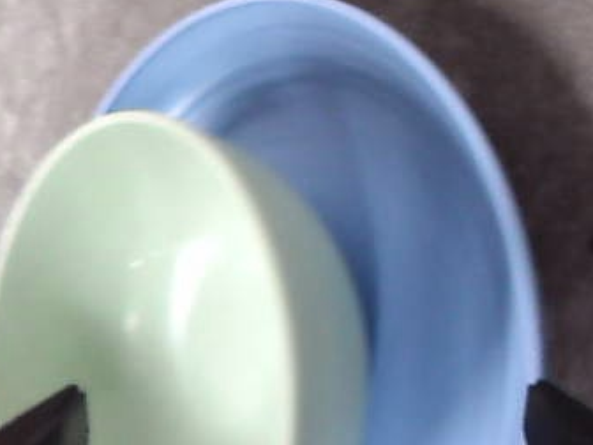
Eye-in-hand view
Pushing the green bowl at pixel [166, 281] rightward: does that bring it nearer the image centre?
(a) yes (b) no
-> (a) yes
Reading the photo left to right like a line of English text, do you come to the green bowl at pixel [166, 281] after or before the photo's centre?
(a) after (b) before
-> (b) before
